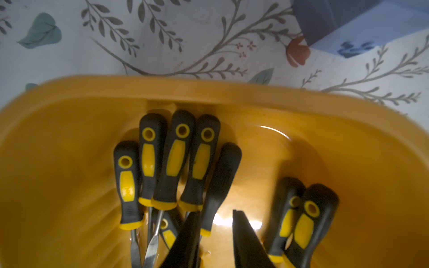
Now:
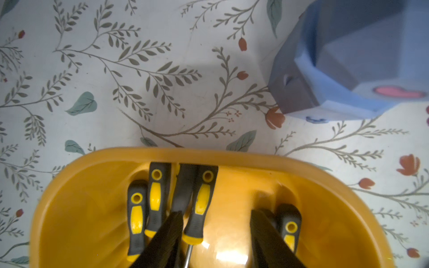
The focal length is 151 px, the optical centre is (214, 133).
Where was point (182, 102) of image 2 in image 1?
[178, 29]
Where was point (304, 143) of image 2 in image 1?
[330, 85]
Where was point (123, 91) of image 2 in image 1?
[96, 12]
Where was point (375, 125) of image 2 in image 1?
[417, 61]
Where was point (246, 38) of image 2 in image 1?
out of view
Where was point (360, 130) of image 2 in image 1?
[399, 68]
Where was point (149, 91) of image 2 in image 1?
[132, 12]
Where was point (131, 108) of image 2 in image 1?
[110, 38]
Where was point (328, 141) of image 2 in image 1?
[358, 81]
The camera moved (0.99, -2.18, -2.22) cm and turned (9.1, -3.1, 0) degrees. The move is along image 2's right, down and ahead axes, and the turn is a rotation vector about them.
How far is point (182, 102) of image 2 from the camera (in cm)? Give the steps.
In image 1: (178, 29)
Lens distortion: small, but non-square pixels can throw off triangulation
Estimated depth: about 13.0 cm
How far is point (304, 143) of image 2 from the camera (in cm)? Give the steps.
In image 1: (330, 85)
Lens distortion: small
With the camera's turn undone = (330, 85) rotated by (-9.1, 3.1, 0) degrees = (339, 109)
Parallax in x = 339 - 304 = 35 px
Pixels from centre = 339 - 214 = 125 px
Depth = (focal length * move right - pixels from centre * move ahead) / parallax = (151 * 0.99 - 125 * (-2.22)) / 35 = (149.49 - (-277.5)) / 35 = 426.99 / 35 = 12.2 cm
